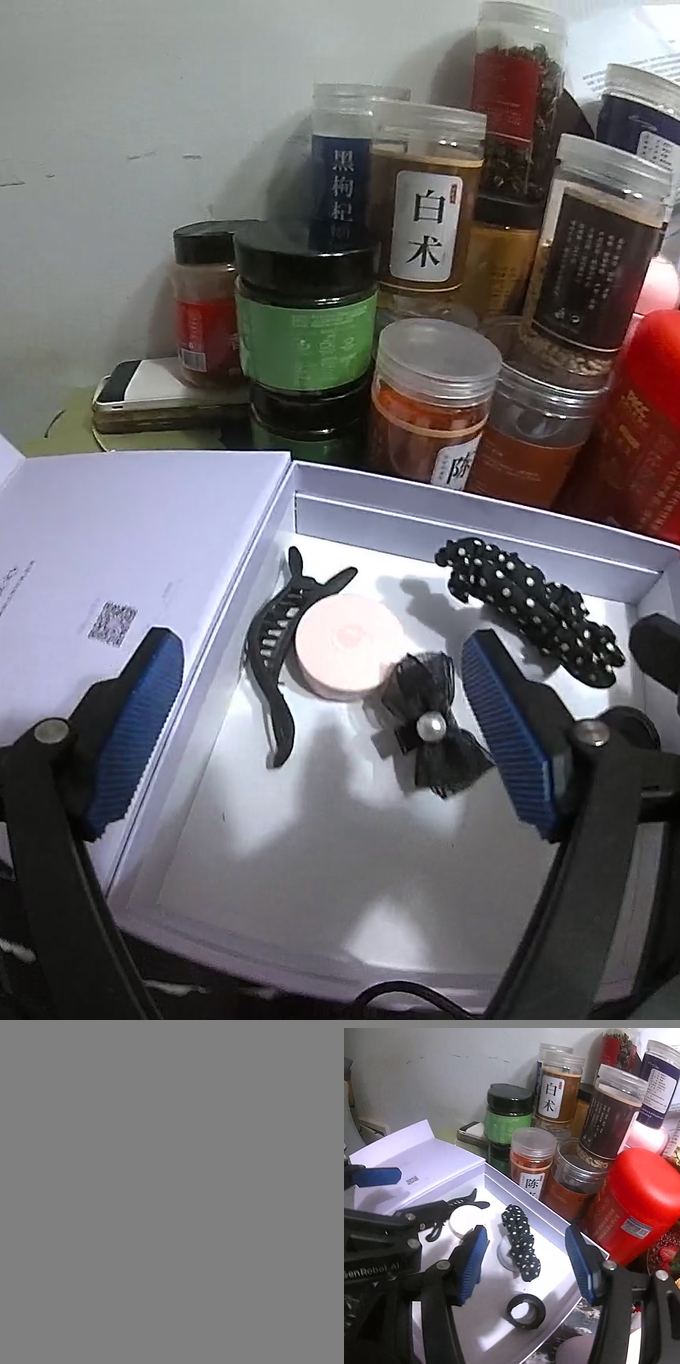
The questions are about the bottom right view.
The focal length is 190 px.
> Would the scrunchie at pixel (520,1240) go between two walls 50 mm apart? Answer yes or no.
Yes
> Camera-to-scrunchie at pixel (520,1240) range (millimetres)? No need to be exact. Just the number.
190
